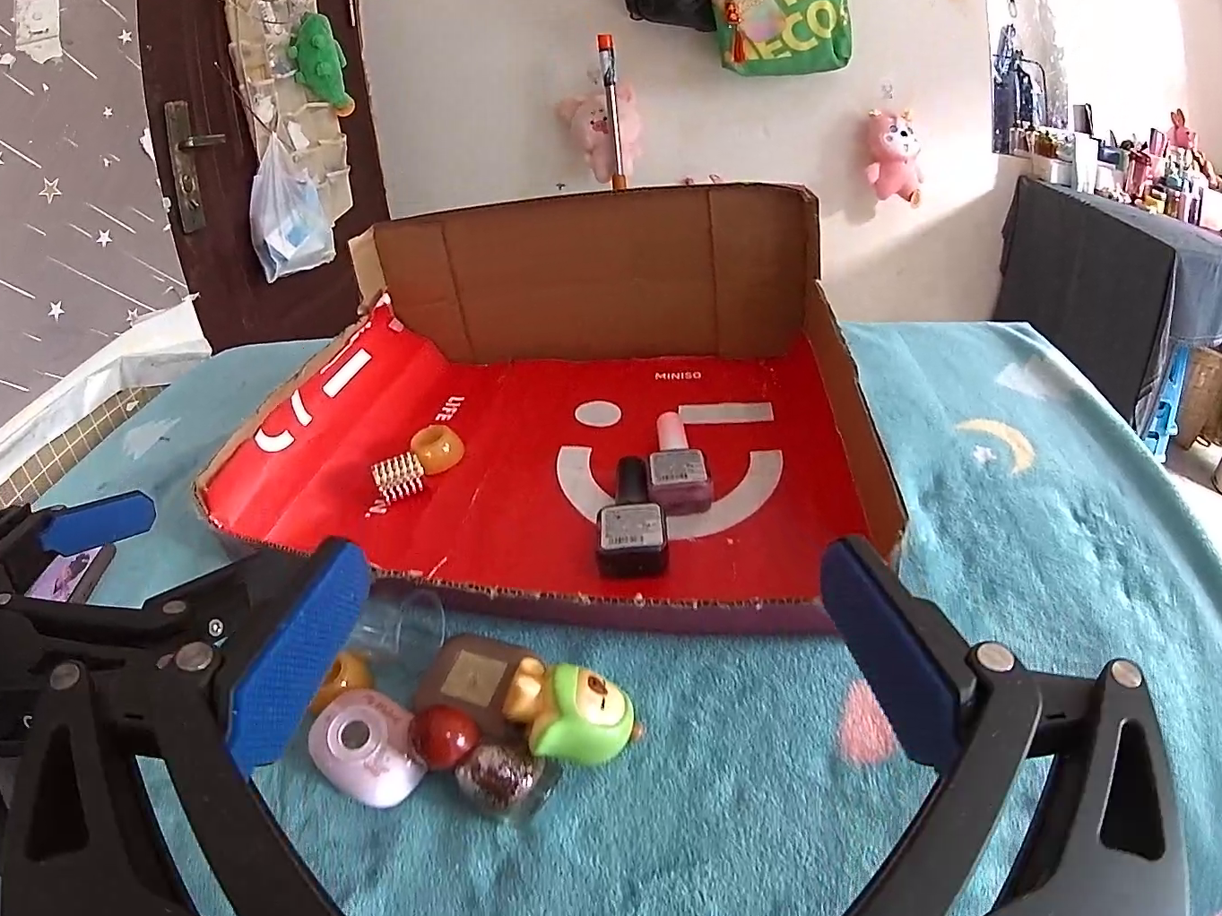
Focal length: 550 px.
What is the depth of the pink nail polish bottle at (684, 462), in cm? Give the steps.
Physical size ≈ 3.1 cm
Endpoints: (648, 464), (705, 462)
Size in pixels = √((705 - 648)² + (464 - 462)²) = 57 px
Depth = focal length · physical size / size in pixels = 550 · 3.1 / 57 = 29.9 cm
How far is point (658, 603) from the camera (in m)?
0.194
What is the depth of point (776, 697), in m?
0.188
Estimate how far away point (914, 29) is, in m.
1.020
